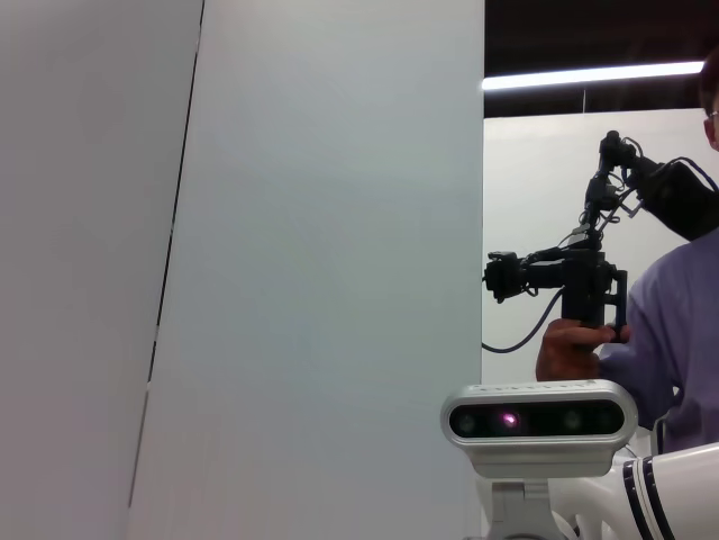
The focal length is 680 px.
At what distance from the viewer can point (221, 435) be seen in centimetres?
80.9

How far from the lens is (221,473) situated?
0.797 m

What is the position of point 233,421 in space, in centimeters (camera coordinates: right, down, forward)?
(-14.1, 17.6, 81.3)

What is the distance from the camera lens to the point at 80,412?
695 millimetres

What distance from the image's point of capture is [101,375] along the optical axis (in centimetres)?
73.2

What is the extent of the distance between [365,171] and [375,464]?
366mm

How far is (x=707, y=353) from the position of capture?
89.3 centimetres

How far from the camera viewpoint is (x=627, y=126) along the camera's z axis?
2.825m

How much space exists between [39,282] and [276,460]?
1.094 feet

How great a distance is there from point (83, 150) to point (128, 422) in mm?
313

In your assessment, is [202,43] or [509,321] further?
[509,321]

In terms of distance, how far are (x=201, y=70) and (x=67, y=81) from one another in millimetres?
319

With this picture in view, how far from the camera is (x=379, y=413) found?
80.1 centimetres

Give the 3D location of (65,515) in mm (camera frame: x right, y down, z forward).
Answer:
(-280, 238, 675)

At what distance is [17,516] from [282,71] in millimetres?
628

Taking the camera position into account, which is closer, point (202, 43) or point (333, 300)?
point (333, 300)

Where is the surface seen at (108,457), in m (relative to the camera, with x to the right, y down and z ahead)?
(-0.265, 0.201, 0.751)

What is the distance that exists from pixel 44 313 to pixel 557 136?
102.68 inches

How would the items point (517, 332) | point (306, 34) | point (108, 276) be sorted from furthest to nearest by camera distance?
point (517, 332) → point (306, 34) → point (108, 276)

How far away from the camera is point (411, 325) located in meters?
0.827

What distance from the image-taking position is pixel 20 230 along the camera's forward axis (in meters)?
0.594

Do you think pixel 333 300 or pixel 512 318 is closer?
pixel 333 300

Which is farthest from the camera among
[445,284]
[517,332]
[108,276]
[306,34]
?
[517,332]
